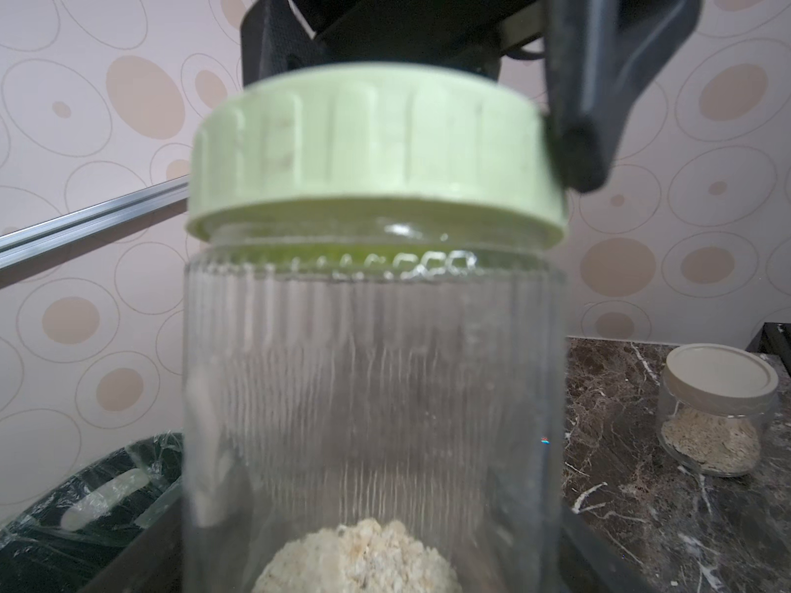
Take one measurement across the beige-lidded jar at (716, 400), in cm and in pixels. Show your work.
True size ~ 13.2 cm
Edge pixels: (699, 471), (730, 347)
Apparent size = sqrt((730 - 699)**2 + (471 - 347)**2) = 128 px
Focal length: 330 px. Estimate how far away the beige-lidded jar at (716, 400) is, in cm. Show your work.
Depth = focal length * true size / apparent size = 330 * 13.2 / 128 = 34.0 cm
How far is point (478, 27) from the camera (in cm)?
11.3
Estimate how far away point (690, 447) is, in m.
0.358
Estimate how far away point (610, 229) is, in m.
0.555
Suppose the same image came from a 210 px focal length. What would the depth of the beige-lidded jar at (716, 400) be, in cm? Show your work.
Depth = focal length * true size / apparent size = 210 * 13.2 / 128 = 21.7 cm
